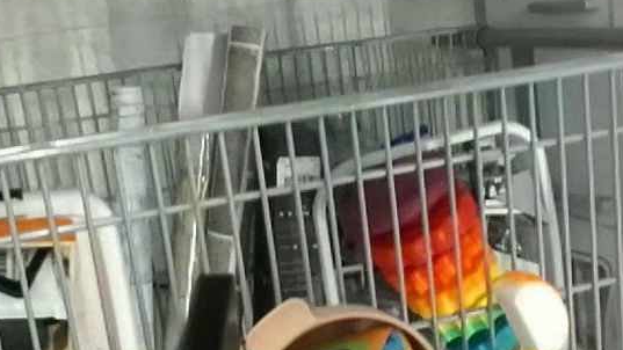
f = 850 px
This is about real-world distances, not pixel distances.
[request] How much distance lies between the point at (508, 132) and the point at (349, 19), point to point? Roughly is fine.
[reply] Around 324mm.
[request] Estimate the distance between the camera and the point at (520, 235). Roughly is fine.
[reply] That's 1094mm.
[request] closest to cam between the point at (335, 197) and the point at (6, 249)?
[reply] the point at (6, 249)
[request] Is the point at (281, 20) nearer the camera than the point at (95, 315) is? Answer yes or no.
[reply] no
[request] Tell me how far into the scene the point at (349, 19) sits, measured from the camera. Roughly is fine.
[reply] About 1239mm.
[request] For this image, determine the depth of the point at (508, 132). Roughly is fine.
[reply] Looks like 1036mm.
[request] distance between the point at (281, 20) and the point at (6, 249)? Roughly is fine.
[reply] Around 554mm.
